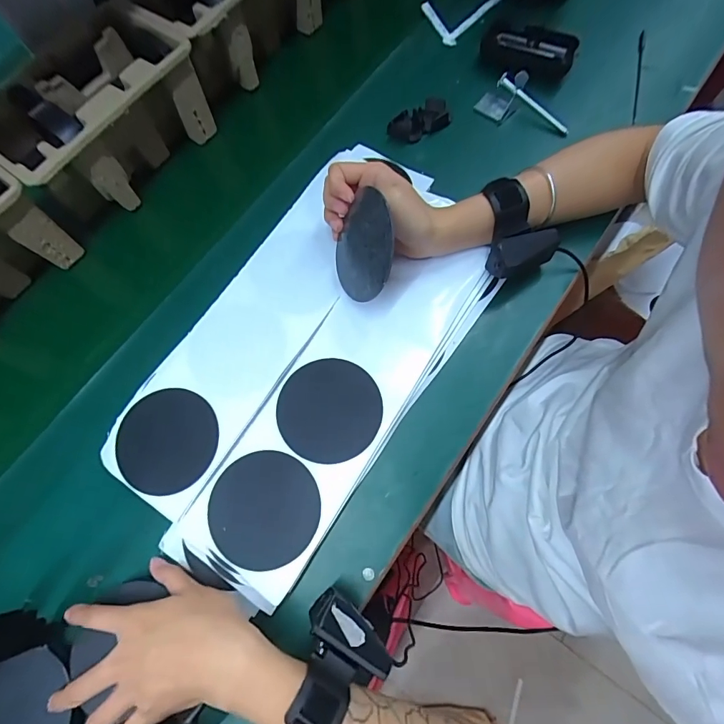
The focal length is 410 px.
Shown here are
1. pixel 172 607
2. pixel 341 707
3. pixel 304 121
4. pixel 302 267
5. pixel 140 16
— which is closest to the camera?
pixel 341 707

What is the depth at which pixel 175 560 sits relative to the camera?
0.362m

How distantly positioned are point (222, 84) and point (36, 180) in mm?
259

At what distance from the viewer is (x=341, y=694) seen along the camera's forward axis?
282 mm

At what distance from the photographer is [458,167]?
0.512 metres

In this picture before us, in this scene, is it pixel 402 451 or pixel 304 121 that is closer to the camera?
pixel 402 451

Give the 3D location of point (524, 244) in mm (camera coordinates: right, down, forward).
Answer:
(150, -108, 378)

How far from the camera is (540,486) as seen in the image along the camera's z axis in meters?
0.402

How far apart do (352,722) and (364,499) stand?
15.3cm

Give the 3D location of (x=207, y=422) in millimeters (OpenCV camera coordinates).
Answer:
(-143, 56, 380)

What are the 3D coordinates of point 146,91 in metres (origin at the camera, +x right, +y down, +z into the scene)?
(-0.230, -0.289, 0.439)

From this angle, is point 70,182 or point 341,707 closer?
point 341,707

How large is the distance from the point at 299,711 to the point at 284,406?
21.8 centimetres

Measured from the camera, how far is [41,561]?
0.376 metres

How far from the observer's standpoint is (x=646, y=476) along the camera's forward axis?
269 mm

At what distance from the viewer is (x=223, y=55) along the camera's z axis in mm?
504

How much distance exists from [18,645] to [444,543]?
0.423 metres

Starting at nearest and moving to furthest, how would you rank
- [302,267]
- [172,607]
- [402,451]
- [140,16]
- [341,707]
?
[341,707] < [172,607] < [402,451] < [302,267] < [140,16]

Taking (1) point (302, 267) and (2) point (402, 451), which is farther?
(1) point (302, 267)

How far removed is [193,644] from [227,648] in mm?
23

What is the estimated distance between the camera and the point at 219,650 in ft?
0.917

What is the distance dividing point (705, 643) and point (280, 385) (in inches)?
12.71

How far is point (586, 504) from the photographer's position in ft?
0.992
